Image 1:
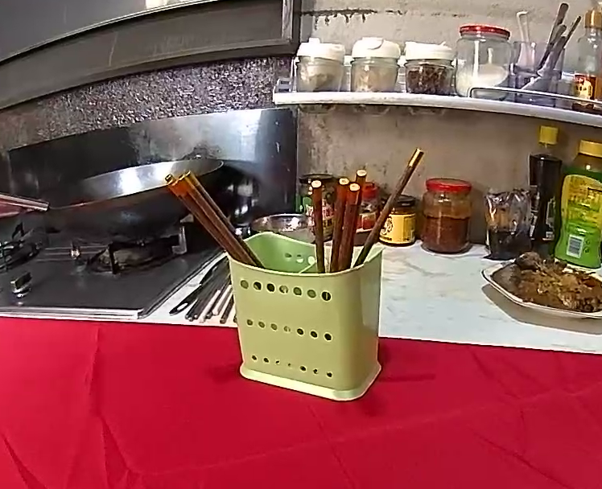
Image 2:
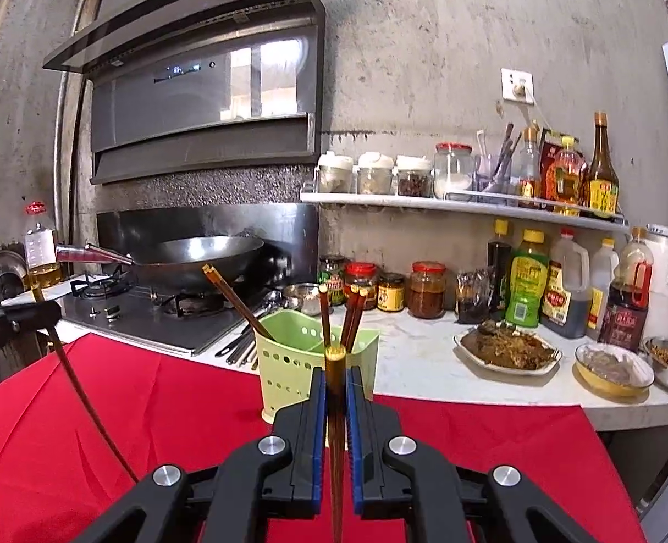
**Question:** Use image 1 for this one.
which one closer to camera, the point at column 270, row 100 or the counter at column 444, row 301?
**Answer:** Should be the counter at column 444, row 301.

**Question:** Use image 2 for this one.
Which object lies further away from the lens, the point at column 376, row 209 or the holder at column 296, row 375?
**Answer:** the point at column 376, row 209

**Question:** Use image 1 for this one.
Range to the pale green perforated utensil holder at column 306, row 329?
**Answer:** I'd estimate 46.1 cm.

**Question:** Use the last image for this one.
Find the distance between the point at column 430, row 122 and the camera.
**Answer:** About 77.9 cm from the camera.

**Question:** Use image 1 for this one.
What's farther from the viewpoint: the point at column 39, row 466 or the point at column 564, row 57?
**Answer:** The point at column 564, row 57 is further.

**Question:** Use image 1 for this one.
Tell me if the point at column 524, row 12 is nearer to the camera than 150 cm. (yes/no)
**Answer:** Yes.

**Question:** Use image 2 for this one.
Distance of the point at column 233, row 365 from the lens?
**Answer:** It's roughly 56.5 cm from the lens.

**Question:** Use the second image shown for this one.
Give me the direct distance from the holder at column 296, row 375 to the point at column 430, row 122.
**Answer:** They're about 70.4 cm apart.

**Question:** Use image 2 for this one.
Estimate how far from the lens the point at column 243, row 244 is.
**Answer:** Maybe 91.0 cm.

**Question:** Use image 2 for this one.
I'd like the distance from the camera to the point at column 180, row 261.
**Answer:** Close to 90.4 cm.

